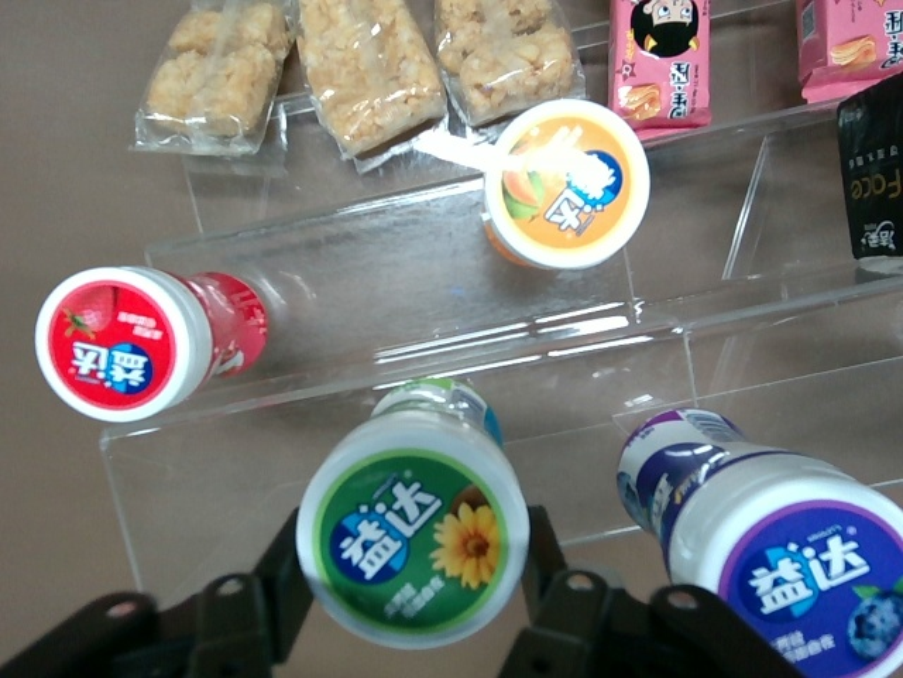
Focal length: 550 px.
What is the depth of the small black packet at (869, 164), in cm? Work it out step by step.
Real size ≈ 6.9 cm
Edges: (869, 88), (869, 256)
Size in pixels = 256 - 88 = 168 px
Distance = focal length · real size / size in pixels = 550 · 6.9 / 168 = 22.6 cm
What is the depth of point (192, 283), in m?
0.21
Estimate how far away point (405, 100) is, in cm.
29.0
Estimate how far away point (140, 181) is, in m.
0.35
